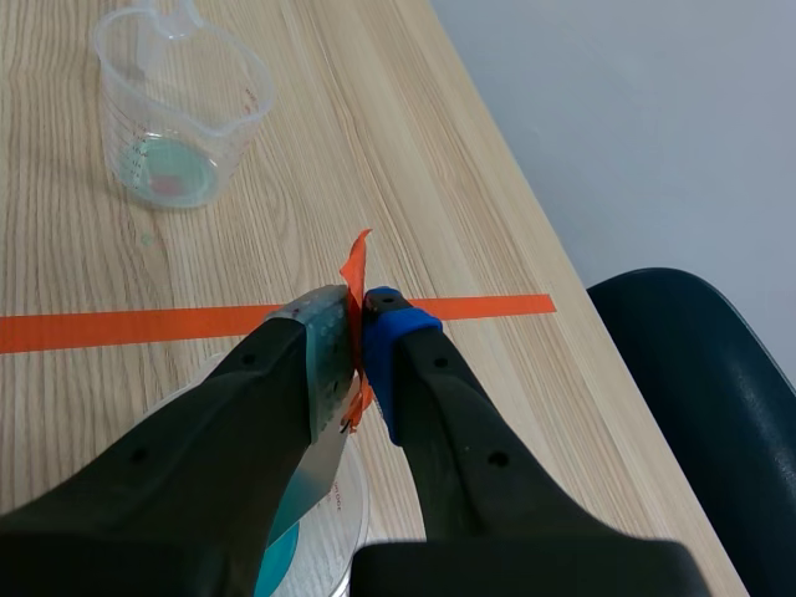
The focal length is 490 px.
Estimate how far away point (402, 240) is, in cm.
40.2
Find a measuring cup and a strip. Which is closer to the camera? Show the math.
Measuring cup: at (187, 90), depth ~ 32.4 cm
Strip: at (72, 330), depth ~ 24.1 cm
Depths: 24.1 < 32.4
Closer to the camera: strip
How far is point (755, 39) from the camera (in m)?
0.730
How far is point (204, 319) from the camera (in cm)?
27.9
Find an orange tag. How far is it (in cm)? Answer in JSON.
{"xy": [357, 295], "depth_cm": 12.6}
